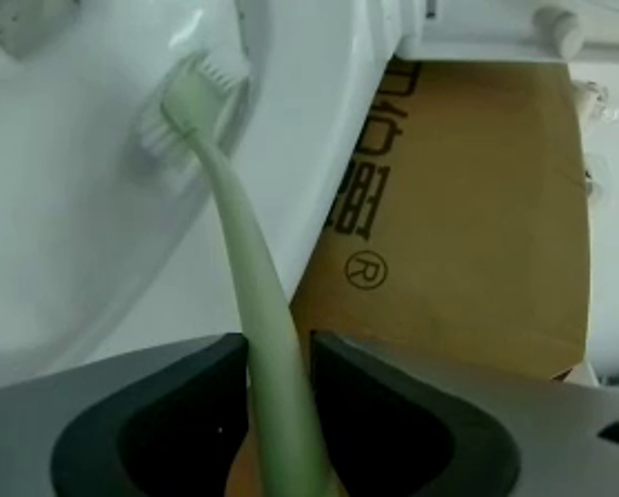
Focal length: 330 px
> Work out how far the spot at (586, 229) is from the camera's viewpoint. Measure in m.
0.288
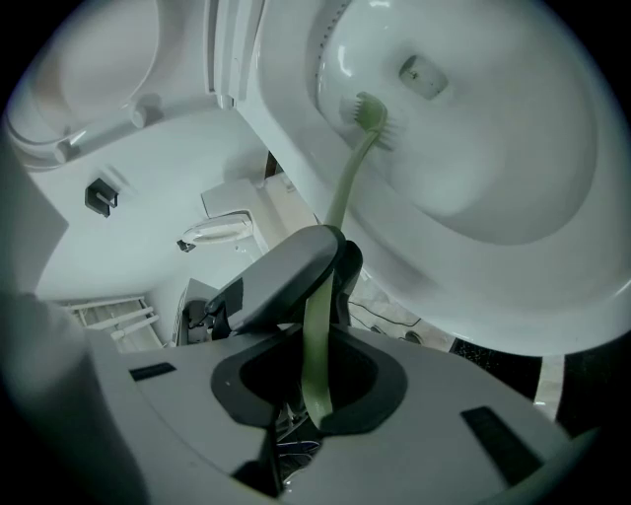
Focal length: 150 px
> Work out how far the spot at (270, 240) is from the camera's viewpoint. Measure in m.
0.915
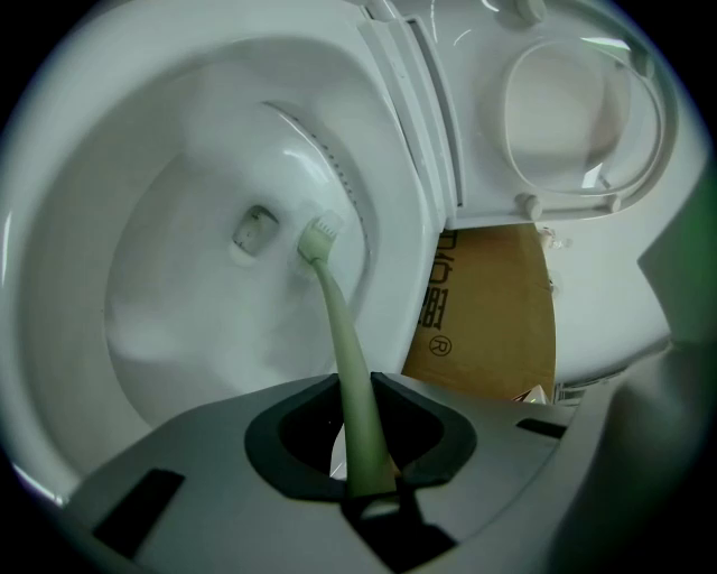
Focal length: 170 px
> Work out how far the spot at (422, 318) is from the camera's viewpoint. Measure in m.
0.296
